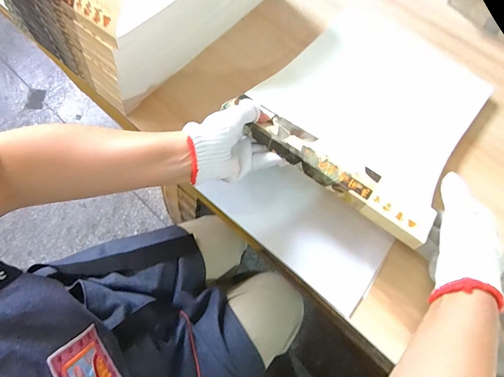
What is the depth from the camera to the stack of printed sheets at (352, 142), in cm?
48.0
